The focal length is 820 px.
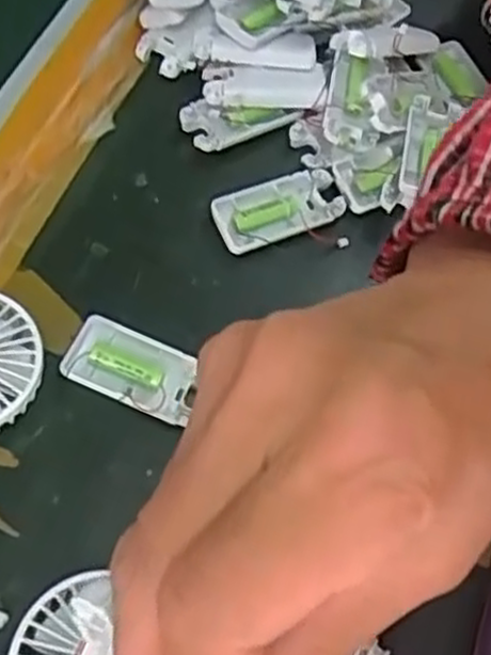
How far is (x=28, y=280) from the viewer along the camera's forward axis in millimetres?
565

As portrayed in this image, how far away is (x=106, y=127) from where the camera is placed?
24.56 inches

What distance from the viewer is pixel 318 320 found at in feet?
0.495

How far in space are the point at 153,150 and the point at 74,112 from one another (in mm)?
64

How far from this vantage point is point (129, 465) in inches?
20.58

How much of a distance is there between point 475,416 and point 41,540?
40.8 centimetres

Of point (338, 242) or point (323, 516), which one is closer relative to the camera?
point (323, 516)

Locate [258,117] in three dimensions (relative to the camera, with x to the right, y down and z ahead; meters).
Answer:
(0.011, -0.163, 0.624)

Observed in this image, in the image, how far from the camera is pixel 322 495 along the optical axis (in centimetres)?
13.3

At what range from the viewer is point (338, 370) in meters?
0.139

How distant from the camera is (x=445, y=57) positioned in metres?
0.672

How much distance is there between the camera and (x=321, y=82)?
24.87 inches

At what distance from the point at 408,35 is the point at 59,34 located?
0.921ft

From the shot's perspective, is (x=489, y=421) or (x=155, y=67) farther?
(x=155, y=67)

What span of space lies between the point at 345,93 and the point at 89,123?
0.197m

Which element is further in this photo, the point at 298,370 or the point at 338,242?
the point at 338,242

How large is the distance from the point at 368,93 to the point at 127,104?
0.623 ft

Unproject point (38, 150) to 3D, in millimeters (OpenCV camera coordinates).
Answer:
(-147, -128, 592)

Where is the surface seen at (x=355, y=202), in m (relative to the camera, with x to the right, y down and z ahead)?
(0.084, -0.095, 0.607)

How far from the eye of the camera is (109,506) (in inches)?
20.24

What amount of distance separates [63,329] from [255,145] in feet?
0.665
